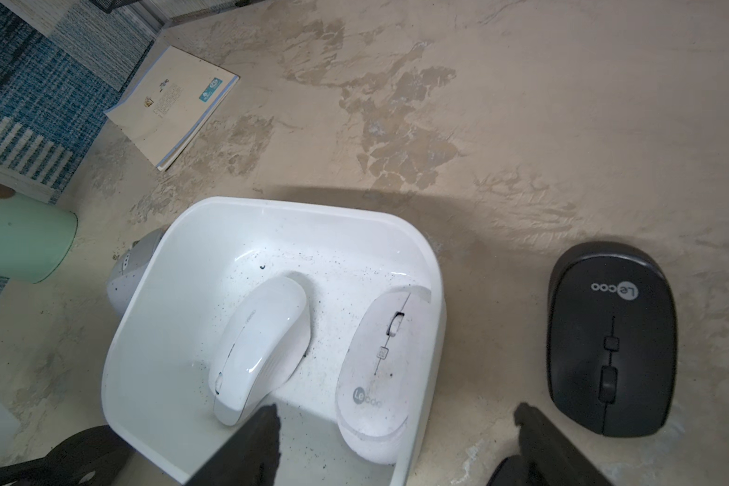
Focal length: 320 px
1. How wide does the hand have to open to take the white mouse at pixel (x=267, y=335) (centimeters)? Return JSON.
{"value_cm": 6.3}
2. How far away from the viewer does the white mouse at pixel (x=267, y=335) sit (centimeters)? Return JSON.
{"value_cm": 24.0}
